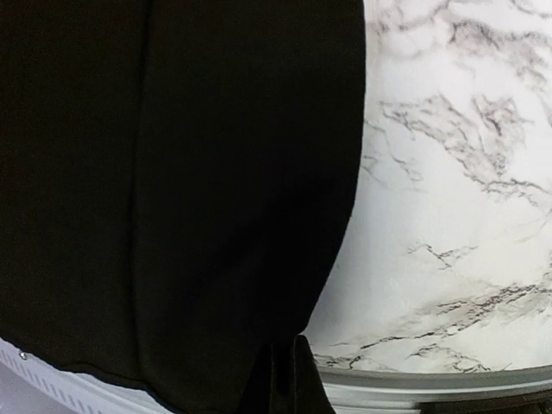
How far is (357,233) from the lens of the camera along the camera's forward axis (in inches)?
4.46

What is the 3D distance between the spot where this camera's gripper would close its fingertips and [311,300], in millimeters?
32

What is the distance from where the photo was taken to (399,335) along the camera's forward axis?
119 millimetres

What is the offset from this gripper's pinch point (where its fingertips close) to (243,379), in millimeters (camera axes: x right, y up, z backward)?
(-14, -34, -35)

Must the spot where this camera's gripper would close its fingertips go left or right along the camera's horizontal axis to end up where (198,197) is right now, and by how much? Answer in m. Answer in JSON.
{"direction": "left", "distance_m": 0.029}

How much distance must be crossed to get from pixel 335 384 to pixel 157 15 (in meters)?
0.192

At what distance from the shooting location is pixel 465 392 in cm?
12.3

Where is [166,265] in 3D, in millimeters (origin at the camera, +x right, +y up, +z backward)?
(-45, -26, -123)

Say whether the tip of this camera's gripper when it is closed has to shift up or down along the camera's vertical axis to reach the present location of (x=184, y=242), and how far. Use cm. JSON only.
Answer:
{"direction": "up", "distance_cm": 3.6}

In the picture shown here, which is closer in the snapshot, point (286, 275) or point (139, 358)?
point (286, 275)

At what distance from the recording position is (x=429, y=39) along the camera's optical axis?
9.4 cm

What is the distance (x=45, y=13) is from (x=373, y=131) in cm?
18.3

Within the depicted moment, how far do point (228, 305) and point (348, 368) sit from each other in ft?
0.219

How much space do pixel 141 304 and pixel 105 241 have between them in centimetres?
3.5

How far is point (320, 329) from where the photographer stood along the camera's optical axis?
0.406 feet

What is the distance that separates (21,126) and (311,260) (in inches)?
6.72

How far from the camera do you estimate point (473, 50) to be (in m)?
0.091

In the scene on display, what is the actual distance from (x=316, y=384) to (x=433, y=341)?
8.4 cm

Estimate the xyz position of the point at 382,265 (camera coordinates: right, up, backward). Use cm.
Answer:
(4.6, -2.5, -11.4)

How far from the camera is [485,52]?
0.296 feet

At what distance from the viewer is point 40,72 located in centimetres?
11.6

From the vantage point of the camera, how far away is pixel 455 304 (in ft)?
0.370

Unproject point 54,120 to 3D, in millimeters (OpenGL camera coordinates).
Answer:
(-108, 43, -119)
